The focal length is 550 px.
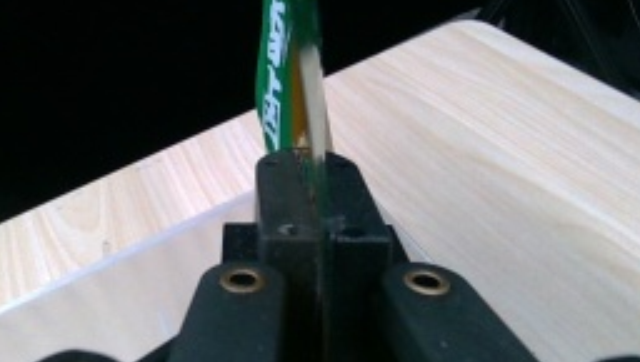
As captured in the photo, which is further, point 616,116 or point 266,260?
point 616,116

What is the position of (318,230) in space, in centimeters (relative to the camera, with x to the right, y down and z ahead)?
(0.0, 0.7, 8.0)

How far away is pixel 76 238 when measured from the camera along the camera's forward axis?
1.149 feet

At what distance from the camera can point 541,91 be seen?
1.320 ft

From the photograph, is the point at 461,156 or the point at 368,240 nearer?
the point at 368,240

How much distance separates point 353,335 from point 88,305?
6.91 inches

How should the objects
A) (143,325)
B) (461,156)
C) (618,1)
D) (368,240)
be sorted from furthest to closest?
(618,1) → (461,156) → (143,325) → (368,240)

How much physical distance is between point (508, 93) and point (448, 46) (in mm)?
76

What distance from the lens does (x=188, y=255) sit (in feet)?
0.756

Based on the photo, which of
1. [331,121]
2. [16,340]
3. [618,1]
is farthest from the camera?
[618,1]

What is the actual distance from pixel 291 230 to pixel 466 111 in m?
0.339

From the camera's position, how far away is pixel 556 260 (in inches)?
11.98

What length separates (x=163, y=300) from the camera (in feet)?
0.780

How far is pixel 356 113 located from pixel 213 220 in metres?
0.204

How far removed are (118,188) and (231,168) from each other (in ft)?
0.275

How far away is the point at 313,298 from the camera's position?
3.14 inches

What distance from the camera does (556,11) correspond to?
49.89 inches

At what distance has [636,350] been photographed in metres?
0.267

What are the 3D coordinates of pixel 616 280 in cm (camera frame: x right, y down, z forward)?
(14.5, 4.9, 29.3)

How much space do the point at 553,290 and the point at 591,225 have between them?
1.95 inches

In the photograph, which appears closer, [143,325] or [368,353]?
[368,353]

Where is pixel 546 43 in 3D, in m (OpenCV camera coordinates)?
(0.519, -0.322, 1.324)

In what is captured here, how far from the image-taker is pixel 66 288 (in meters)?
0.210
